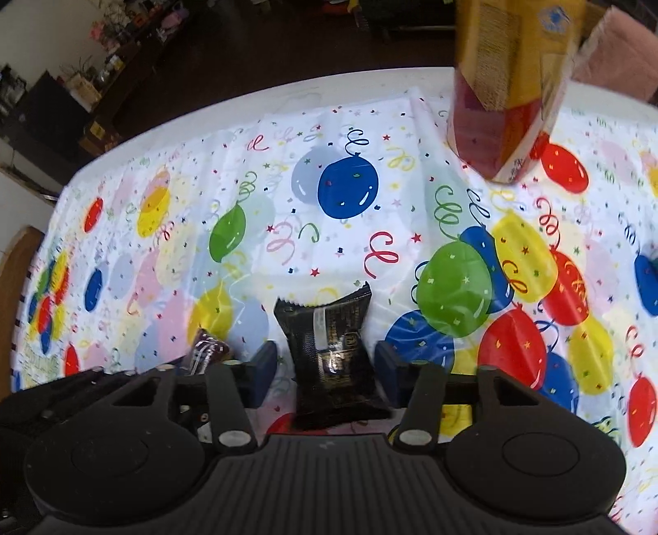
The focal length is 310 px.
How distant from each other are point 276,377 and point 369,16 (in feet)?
5.409

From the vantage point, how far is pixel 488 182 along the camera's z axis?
18.0 cm

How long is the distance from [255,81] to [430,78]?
1.606 metres

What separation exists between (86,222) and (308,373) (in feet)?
1.151

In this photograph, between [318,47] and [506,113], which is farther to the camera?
[318,47]

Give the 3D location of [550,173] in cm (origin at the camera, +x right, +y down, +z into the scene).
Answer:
(16.3, -7.3, 17.0)

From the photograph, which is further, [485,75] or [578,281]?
[578,281]

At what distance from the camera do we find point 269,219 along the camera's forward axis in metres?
0.216

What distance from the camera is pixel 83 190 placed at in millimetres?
333

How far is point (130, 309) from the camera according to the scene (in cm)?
22.7

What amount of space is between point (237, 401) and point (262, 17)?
2.880 meters

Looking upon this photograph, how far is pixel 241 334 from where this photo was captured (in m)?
0.192

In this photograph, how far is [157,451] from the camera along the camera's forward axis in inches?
1.83

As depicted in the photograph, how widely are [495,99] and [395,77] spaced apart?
14.6 cm

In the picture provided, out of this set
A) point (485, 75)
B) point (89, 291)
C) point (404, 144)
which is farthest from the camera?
point (89, 291)

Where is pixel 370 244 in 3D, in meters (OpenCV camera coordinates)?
(0.028, -0.019, 0.189)

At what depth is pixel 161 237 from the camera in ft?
0.798

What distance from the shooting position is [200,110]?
0.985 feet

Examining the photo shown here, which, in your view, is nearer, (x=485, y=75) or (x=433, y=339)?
(x=485, y=75)

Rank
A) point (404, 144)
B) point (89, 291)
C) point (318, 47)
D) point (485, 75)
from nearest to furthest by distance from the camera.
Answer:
point (485, 75) < point (404, 144) < point (89, 291) < point (318, 47)

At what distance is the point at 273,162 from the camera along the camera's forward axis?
234mm

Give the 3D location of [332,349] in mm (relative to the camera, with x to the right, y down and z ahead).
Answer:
(3, 37, 150)

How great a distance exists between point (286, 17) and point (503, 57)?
2.537m
